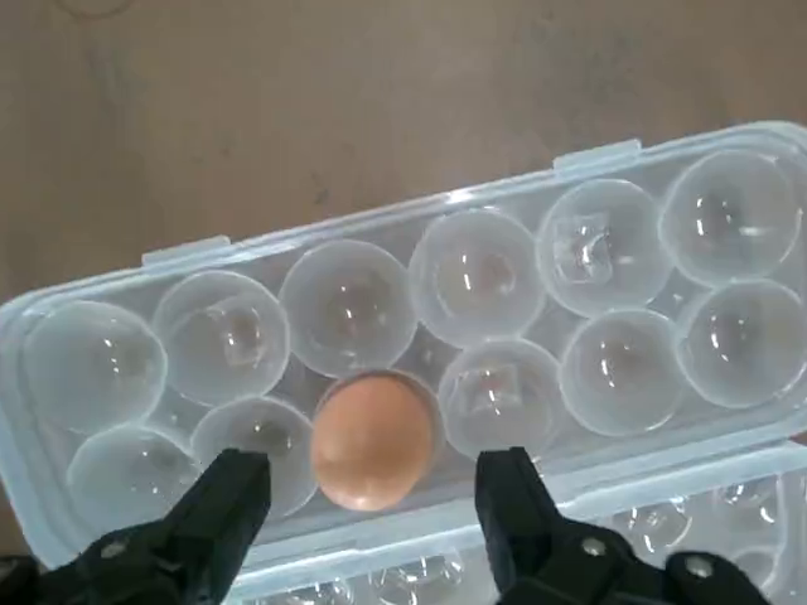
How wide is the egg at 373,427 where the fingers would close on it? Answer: about 45 mm
